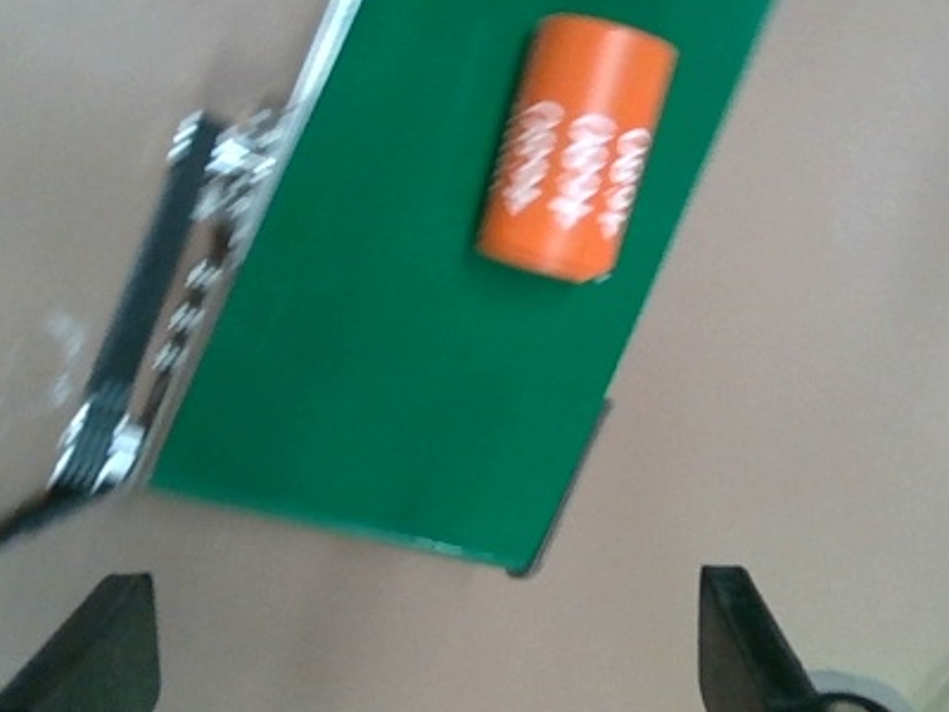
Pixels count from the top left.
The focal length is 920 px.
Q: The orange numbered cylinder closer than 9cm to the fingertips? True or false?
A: False.
